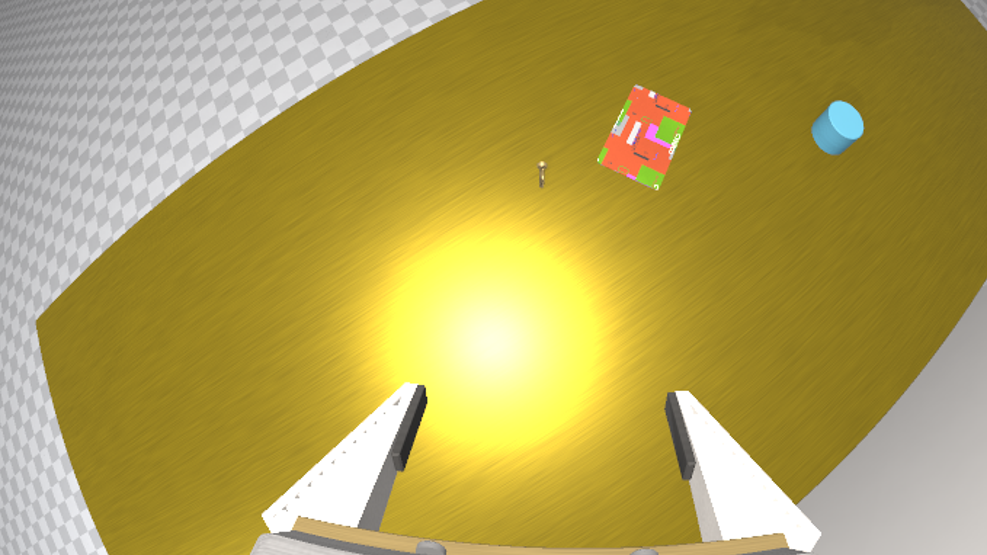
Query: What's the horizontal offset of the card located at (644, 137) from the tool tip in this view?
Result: 7.3 centimeters to the right.
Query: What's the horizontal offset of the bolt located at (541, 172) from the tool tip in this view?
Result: 1.1 centimeters to the left.
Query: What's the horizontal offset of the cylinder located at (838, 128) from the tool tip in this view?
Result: 24.3 centimeters to the right.
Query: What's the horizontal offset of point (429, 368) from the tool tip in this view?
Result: 8.8 centimeters to the left.
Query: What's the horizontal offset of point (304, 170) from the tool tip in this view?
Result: 21.2 centimeters to the left.
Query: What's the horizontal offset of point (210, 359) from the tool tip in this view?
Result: 28.1 centimeters to the left.
